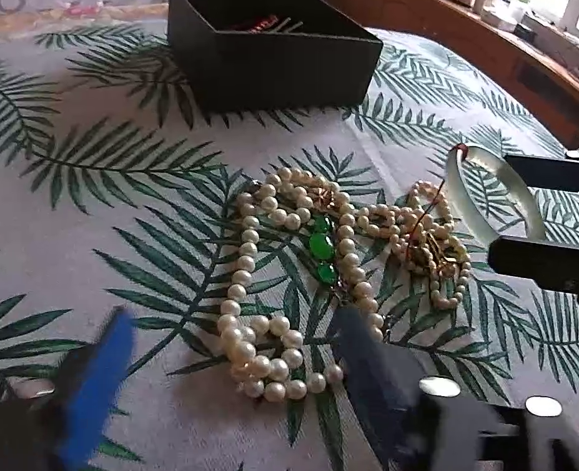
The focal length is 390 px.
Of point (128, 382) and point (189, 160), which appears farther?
point (189, 160)

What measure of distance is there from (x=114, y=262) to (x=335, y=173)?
13.4cm

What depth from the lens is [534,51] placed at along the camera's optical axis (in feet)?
3.72

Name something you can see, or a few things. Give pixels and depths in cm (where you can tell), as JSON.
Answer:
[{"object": "pearl necklace", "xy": [276, 289]}, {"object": "black box", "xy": [276, 52], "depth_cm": 21.6}]

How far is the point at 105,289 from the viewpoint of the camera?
0.14m

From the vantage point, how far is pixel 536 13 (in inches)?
52.10

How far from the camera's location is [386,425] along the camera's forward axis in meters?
0.08

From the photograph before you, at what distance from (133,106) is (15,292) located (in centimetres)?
14.6

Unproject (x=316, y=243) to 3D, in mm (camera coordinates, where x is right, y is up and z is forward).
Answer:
(13, -4, 181)

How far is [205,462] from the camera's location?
11.0cm

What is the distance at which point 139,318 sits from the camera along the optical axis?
0.14 meters

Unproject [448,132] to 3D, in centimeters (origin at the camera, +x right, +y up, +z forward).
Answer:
(13.8, 8.4, 30.0)

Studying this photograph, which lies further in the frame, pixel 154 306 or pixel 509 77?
pixel 509 77

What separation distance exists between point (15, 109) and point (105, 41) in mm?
125

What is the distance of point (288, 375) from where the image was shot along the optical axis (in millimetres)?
137

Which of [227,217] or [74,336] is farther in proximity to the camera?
[227,217]

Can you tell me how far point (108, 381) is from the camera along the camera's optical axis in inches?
3.33

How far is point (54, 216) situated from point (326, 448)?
15.4 centimetres
